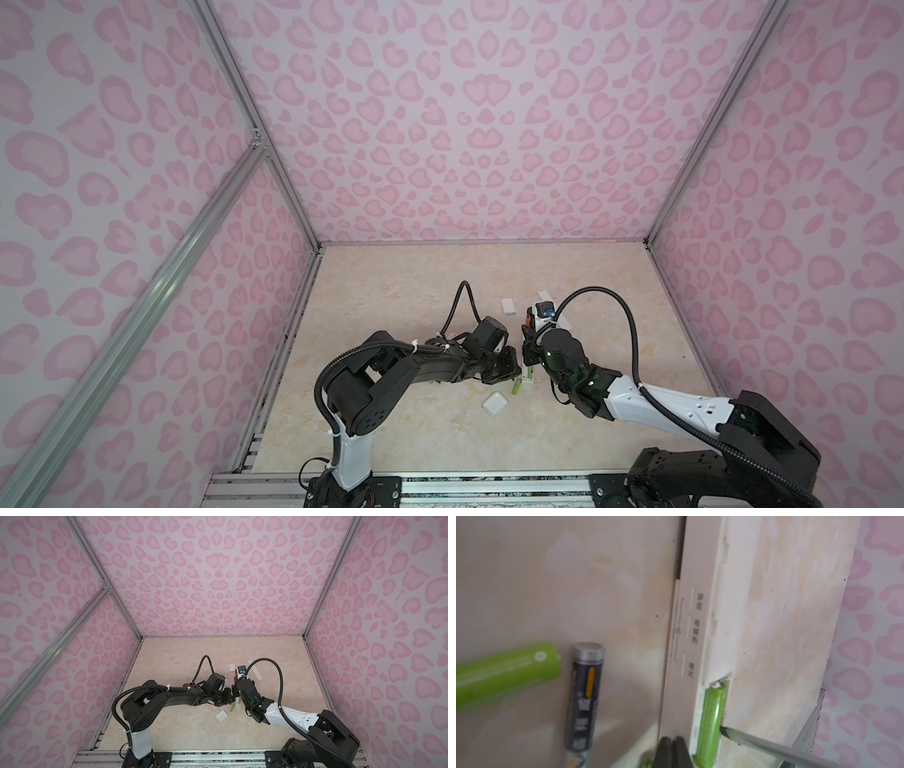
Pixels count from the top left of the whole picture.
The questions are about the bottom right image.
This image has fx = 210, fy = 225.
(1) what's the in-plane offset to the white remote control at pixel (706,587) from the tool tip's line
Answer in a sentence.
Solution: Adjust 16 mm to the right and 63 mm up.
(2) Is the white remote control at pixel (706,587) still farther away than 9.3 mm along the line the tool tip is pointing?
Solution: Yes
